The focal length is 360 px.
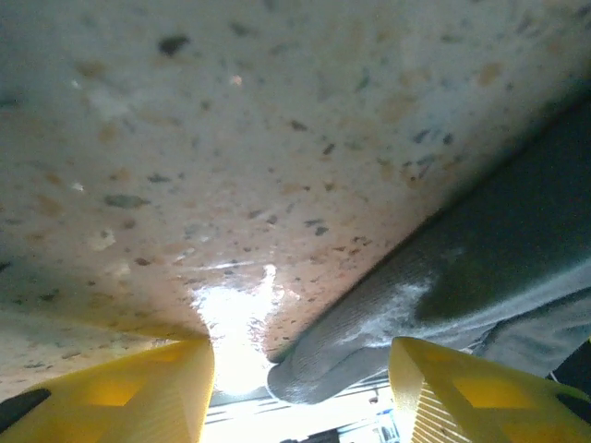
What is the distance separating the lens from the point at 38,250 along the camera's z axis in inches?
1.80

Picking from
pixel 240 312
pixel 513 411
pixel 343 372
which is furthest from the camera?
pixel 343 372

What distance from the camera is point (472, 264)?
0.219 ft

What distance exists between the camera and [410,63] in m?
0.04

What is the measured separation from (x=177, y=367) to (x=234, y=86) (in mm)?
59

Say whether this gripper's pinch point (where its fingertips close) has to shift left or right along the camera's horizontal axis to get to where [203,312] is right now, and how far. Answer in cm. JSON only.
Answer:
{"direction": "left", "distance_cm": 2.0}

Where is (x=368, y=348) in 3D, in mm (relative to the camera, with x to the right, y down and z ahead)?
(22, 38, 106)

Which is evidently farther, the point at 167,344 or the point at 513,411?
the point at 167,344

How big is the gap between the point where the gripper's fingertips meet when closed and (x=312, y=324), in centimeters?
0.9

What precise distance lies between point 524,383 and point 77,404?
7.9cm

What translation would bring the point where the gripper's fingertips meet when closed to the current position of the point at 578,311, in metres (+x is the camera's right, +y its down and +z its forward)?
(0.099, -0.002, 0.033)

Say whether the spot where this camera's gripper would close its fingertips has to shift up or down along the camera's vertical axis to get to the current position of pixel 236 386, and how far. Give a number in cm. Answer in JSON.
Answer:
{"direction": "down", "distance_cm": 3.2}

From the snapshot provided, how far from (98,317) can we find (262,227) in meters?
0.04

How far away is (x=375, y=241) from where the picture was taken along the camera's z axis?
66 millimetres

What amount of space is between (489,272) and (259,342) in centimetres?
6.3

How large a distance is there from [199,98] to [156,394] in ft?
0.17

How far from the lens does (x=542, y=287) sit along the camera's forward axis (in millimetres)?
65

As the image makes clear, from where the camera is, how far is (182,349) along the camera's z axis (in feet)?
0.26

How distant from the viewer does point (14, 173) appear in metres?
0.04

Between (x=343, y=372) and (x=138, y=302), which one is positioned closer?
(x=138, y=302)

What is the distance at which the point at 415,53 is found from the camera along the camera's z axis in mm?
35

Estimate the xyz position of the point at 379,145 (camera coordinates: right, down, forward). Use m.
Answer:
(0.010, -0.009, 0.044)

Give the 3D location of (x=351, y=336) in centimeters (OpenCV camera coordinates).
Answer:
(1.4, 3.0, 9.2)

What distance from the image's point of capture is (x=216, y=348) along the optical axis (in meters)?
0.10

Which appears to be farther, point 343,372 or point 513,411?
point 343,372

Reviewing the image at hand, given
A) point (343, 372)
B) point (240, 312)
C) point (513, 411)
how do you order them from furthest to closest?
point (343, 372) > point (240, 312) > point (513, 411)

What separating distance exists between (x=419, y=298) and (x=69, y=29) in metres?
0.07
